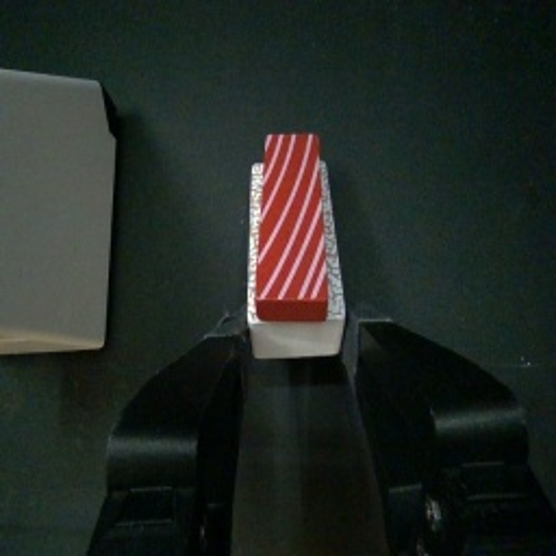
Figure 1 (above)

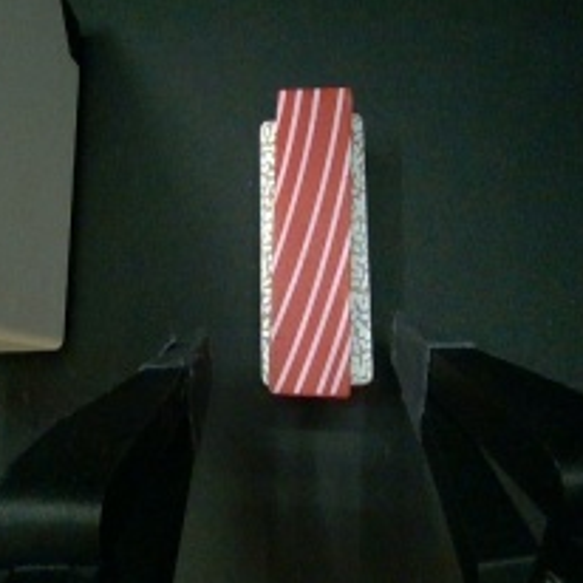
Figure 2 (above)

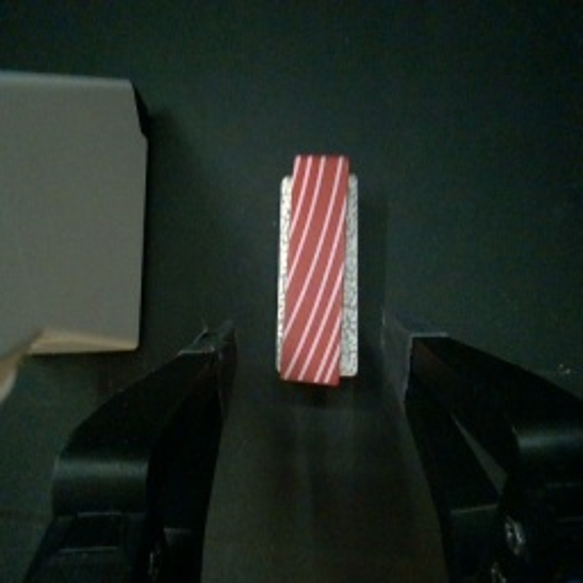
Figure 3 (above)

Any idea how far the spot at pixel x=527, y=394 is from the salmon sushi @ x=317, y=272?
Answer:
approximately 8.0 cm
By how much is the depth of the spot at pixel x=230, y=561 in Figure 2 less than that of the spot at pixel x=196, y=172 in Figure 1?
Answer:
3.3 cm
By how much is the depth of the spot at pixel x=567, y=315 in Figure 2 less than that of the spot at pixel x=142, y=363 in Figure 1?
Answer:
2.3 cm
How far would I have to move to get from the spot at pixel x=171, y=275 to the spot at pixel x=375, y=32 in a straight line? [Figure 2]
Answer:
approximately 10.4 cm
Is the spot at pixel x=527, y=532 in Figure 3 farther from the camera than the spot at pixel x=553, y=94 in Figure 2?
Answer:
no
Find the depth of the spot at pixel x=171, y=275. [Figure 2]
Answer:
approximately 16.6 cm
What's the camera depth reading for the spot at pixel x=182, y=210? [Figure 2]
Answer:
approximately 16.9 cm
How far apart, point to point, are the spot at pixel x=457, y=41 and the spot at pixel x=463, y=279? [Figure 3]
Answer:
approximately 9.2 cm
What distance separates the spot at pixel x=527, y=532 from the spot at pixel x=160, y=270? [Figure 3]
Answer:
approximately 17.3 cm
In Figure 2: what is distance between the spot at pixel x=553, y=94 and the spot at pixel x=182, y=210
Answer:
approximately 13.8 cm
